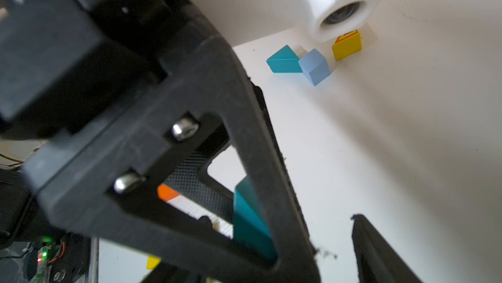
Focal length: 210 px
how far is the teal block at [284, 61] away from the gripper tips
[cm] Number only. 24.4
